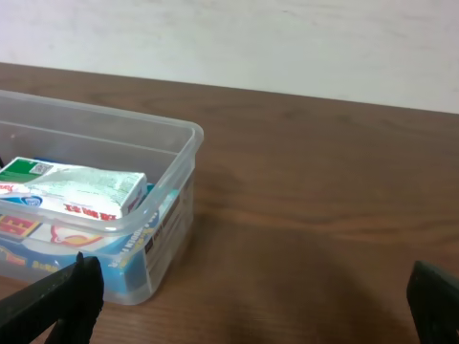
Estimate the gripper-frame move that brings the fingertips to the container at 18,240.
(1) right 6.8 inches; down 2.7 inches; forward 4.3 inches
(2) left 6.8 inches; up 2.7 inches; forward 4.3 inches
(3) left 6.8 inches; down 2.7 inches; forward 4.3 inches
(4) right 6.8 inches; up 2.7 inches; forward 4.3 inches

3

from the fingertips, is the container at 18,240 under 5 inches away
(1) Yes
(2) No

2

